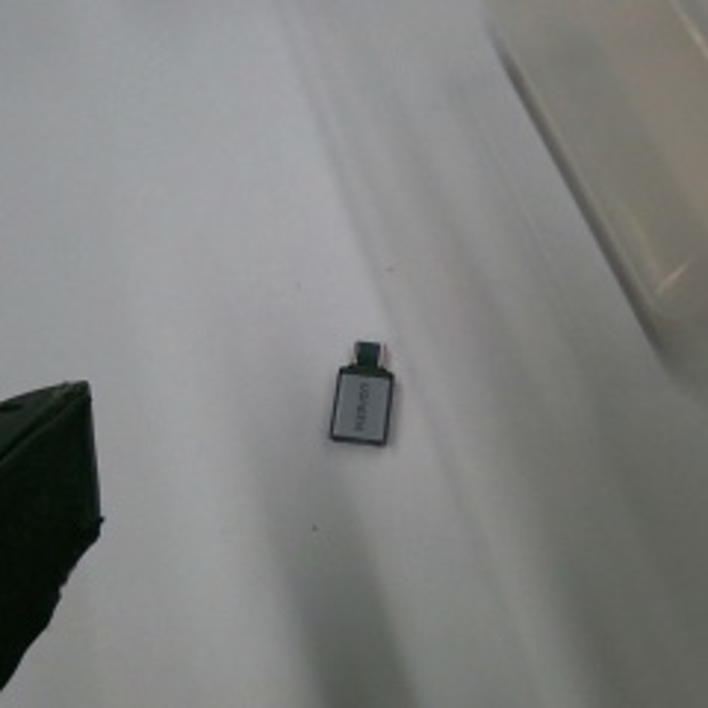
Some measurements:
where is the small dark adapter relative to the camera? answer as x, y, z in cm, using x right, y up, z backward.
[0.4, -1.2, -16.2]
